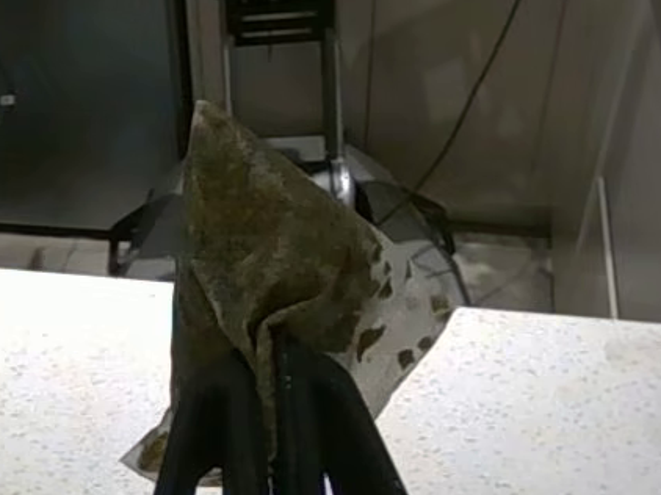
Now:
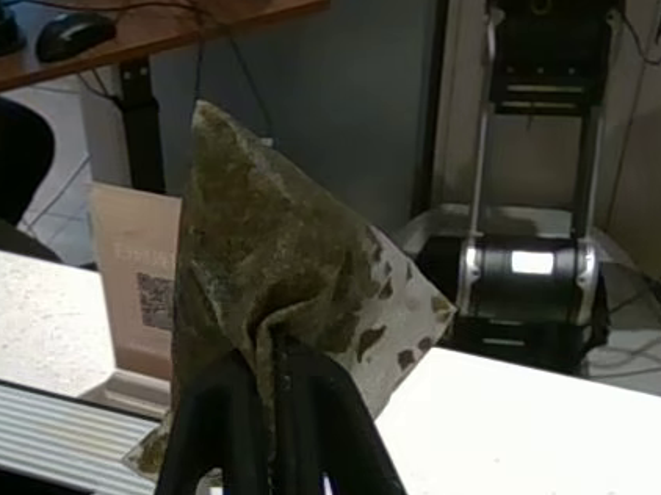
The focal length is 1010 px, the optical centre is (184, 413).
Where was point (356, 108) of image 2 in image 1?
[106, 57]
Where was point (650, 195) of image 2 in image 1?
[399, 111]
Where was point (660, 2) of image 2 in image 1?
out of view
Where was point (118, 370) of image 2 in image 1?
out of view
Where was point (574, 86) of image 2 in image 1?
[307, 11]
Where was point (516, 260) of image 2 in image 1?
hidden
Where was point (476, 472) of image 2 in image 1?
hidden
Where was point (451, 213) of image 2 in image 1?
hidden
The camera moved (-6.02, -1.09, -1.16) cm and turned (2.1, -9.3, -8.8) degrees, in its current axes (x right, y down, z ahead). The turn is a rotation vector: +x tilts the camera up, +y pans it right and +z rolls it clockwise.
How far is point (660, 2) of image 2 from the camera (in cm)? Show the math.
Same point in image 1: out of view, so can't triangulate
Depth ≈ 137.3 cm
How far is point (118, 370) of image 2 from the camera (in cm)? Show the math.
Same point in image 1: out of view, so can't triangulate
Depth ≈ 73.0 cm
